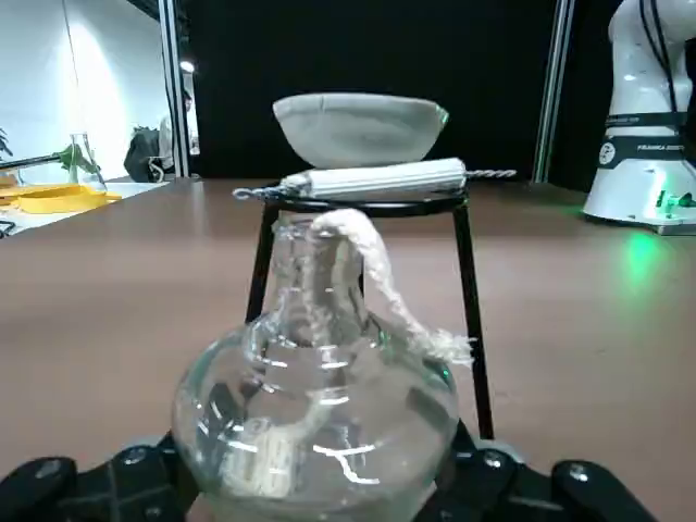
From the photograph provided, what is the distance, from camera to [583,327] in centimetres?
34.1

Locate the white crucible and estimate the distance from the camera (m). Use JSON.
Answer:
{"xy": [359, 122], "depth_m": 0.131}

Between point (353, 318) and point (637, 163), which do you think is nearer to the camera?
point (353, 318)

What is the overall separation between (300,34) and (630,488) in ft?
4.26

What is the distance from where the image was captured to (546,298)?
40.0 cm

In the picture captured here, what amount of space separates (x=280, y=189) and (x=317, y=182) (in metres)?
0.01

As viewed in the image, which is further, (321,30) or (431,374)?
(321,30)

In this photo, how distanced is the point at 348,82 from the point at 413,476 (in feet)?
4.23

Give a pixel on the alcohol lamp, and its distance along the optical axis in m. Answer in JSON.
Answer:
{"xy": [317, 418], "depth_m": 0.101}

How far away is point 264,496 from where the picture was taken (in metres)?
0.09

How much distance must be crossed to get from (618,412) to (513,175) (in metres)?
1.22

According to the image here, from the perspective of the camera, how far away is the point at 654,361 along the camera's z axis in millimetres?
291

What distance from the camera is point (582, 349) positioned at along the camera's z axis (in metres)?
0.30

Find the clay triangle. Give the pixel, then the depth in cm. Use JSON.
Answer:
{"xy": [375, 179], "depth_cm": 13.9}

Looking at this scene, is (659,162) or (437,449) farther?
(659,162)

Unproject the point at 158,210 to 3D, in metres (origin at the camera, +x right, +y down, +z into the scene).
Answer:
(-0.367, -0.109, 0.804)

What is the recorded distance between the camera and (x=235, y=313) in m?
0.35

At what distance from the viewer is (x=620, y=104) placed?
0.70 meters

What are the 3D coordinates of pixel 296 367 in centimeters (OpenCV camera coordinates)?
(-1.3, 2.5, 10.6)

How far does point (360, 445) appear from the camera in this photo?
0.326ft
